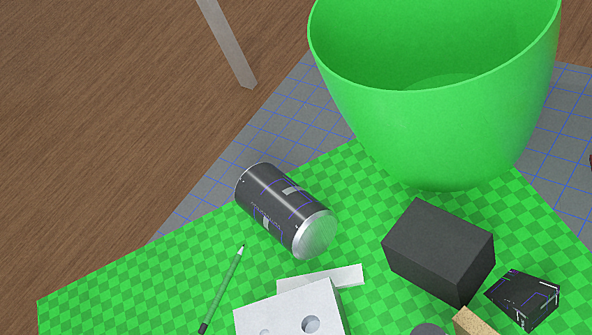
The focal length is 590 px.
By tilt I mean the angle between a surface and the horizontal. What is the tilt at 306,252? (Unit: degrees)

90 degrees

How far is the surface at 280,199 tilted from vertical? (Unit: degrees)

89 degrees

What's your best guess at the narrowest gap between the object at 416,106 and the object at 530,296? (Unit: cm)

10.4 centimetres

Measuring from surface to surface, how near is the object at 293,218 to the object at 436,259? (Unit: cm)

7.5 centimetres

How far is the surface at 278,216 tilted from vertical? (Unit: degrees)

61 degrees

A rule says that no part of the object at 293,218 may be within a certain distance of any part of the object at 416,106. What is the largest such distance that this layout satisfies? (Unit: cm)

7.8 centimetres

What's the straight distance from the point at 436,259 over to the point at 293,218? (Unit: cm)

16.1 centimetres

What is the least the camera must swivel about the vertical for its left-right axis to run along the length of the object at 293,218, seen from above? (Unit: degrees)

49 degrees

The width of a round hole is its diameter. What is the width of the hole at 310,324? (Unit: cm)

1.9 centimetres

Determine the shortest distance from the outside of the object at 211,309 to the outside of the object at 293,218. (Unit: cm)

3.2 centimetres

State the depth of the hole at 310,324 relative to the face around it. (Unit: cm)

1.3 centimetres

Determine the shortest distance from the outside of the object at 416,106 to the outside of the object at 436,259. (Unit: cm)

3.2 centimetres

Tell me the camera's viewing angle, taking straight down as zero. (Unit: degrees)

42 degrees

